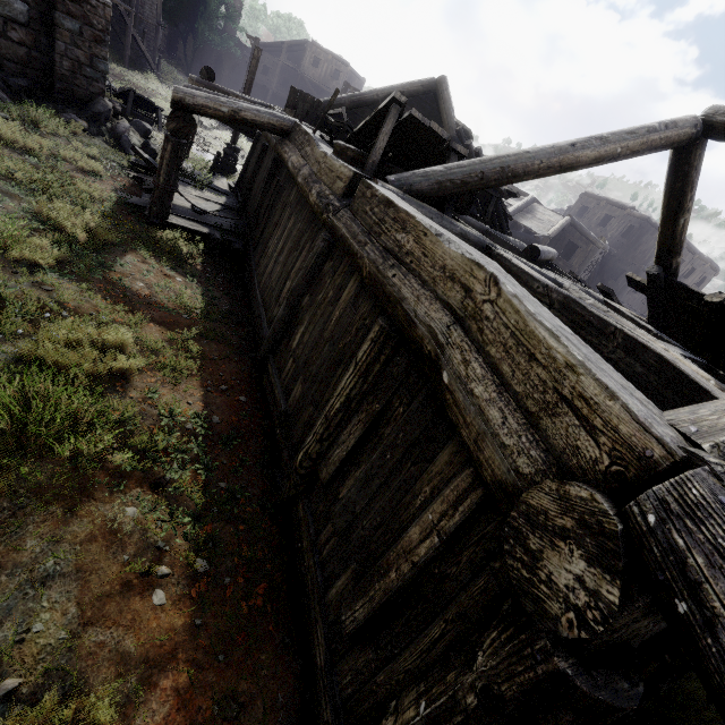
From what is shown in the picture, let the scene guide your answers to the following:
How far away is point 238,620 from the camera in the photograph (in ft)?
10.5

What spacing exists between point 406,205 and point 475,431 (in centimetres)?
273

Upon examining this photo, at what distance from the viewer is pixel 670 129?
553cm

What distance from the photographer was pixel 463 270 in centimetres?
268

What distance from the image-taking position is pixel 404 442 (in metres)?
2.78

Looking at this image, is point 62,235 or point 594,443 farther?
point 62,235

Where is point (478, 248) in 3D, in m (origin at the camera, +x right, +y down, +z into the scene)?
(1.79, -1.75, 5.58)

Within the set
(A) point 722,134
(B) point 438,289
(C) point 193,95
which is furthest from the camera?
(C) point 193,95

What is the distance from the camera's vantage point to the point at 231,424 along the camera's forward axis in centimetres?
481

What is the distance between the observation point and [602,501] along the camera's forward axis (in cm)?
148

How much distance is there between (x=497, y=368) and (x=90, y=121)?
15.1 m

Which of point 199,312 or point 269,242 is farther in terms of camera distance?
point 269,242

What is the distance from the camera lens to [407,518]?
2590mm

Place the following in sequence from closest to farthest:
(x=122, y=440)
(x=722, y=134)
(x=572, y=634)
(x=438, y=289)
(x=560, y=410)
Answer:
(x=572, y=634) < (x=560, y=410) < (x=438, y=289) < (x=122, y=440) < (x=722, y=134)

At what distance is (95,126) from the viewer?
11.4 meters

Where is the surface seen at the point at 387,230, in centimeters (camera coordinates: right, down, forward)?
(26, -133, 366)

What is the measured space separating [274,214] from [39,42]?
9649 mm

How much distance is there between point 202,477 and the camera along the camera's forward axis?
3.96m

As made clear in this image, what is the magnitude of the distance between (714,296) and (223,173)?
16856 millimetres

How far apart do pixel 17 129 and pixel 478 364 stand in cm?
1065

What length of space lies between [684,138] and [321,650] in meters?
8.38

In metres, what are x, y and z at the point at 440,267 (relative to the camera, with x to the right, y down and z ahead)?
(0.62, -0.76, 2.90)

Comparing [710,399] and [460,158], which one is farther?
[460,158]
